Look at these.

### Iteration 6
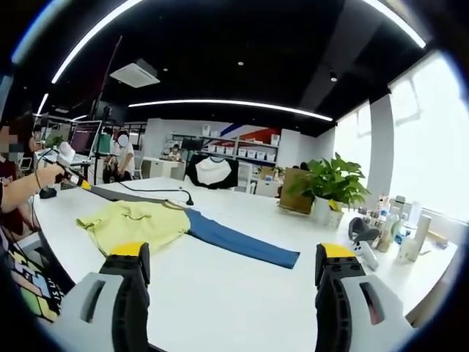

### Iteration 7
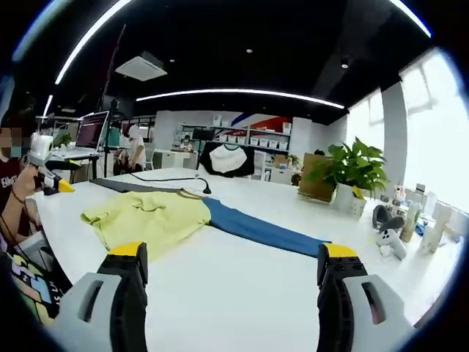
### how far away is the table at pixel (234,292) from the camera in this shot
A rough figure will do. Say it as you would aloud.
Seventeen centimetres

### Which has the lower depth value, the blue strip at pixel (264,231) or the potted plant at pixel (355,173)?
The blue strip

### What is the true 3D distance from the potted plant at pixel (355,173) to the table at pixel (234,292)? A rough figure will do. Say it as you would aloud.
Sixty-five centimetres

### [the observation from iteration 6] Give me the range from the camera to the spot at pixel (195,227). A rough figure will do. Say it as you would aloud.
Forty-six centimetres

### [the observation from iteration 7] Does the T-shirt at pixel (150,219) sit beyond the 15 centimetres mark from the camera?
Yes

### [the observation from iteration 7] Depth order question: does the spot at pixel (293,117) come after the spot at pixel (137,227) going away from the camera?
Yes

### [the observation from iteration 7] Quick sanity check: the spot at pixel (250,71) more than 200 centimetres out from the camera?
Yes

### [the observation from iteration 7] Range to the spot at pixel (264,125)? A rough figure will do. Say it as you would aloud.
Five hundred ten centimetres

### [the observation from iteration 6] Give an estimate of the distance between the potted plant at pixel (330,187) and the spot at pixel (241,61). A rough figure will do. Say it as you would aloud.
Two hundred thirty-four centimetres

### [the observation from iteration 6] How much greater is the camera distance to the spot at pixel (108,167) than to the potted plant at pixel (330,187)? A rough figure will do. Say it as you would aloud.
One hundred forty-six centimetres

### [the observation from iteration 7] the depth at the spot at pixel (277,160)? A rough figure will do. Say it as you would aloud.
Three hundred thirteen centimetres

